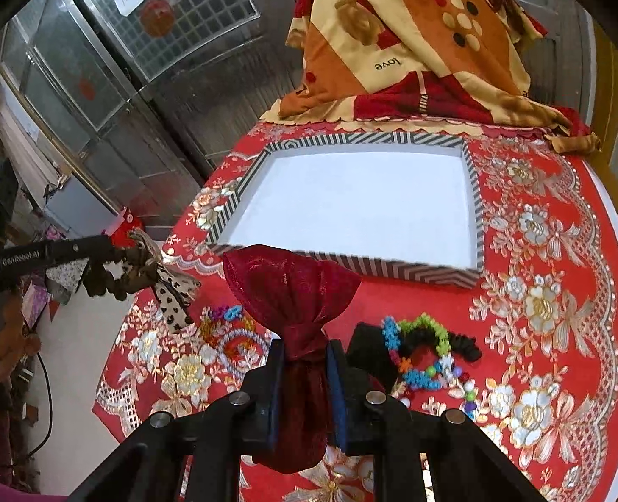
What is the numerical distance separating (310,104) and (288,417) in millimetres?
607

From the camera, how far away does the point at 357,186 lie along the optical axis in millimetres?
354

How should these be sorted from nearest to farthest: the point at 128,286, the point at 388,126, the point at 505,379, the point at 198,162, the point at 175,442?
the point at 175,442
the point at 505,379
the point at 128,286
the point at 388,126
the point at 198,162

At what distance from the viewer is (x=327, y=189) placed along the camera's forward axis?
1.212 feet

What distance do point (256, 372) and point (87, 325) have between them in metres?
2.851

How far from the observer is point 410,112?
1.412 ft

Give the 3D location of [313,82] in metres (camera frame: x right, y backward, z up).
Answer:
(0.014, -0.521, 0.397)

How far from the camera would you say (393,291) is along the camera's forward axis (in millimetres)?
251

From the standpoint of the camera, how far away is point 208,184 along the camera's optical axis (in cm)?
48.4

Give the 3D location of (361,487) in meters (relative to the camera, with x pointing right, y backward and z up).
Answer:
(0.047, -0.148, -0.195)

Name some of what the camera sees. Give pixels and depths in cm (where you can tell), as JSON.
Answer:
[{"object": "striped tray", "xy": [382, 266], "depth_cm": 24.2}, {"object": "dark red fabric bow", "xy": [294, 293], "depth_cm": 12.1}, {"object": "black scrunchie", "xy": [463, 345], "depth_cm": 17.7}, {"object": "silver bead bracelet", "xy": [239, 348]}]

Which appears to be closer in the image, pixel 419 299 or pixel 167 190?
pixel 419 299

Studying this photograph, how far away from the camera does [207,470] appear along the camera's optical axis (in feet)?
0.139

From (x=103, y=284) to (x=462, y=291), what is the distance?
35.2cm

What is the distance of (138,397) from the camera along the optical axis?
267 mm

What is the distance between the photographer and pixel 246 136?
1.870ft

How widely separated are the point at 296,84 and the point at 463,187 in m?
0.687

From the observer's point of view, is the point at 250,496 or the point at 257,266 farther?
the point at 250,496
